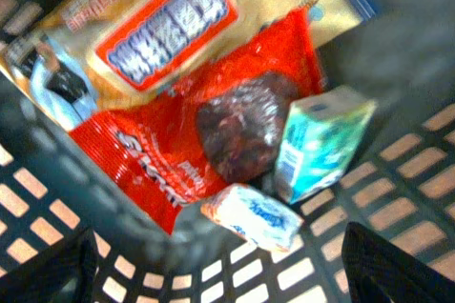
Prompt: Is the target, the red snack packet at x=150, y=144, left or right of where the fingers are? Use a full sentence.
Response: In the photo, the red snack packet at x=150, y=144 is found to the left of the gripper.

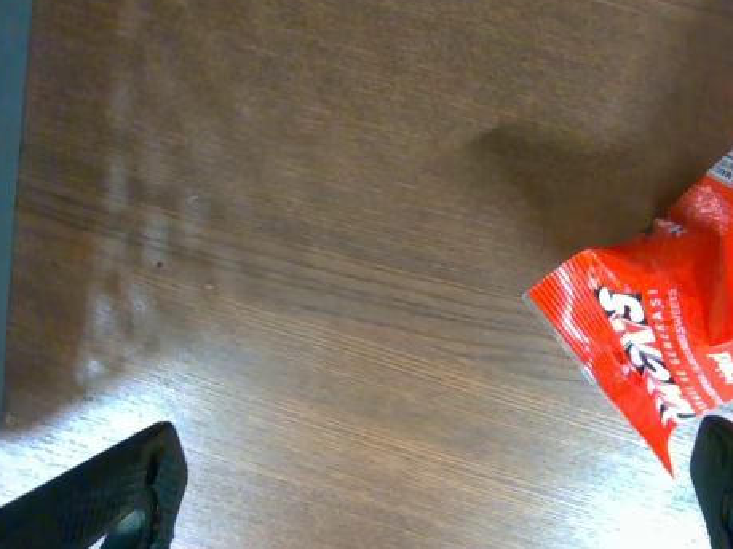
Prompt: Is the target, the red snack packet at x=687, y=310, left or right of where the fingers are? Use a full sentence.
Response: In the photo, the red snack packet at x=687, y=310 is found to the right of the gripper.

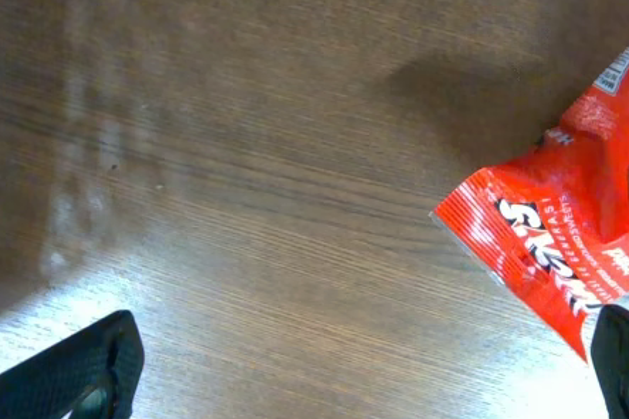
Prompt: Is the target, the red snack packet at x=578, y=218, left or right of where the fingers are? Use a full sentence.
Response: In the photo, the red snack packet at x=578, y=218 is found to the right of the gripper.

